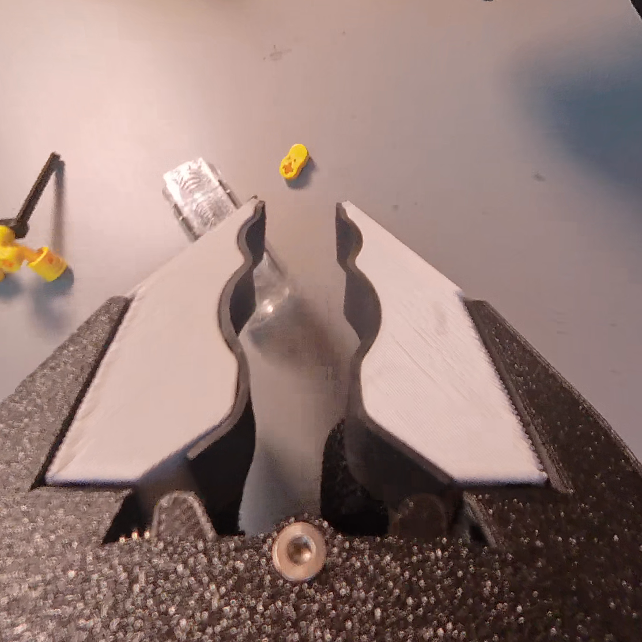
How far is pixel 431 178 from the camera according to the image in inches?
7.30

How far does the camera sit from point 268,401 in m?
0.164

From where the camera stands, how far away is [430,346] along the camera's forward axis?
0.087 m

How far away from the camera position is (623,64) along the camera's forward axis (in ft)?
0.651

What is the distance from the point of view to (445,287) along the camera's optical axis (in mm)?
100

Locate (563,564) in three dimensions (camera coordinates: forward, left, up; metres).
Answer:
(0.060, -0.029, -0.028)

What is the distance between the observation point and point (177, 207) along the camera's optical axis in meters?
0.171

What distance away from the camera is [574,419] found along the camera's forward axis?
0.249ft

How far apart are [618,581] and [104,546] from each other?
0.060 meters

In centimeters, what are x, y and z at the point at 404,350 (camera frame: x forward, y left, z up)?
(8.6, -1.5, -0.4)

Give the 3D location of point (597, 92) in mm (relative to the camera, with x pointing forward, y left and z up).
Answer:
(195, -122, 102)

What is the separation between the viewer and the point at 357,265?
106mm

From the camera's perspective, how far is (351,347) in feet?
0.553
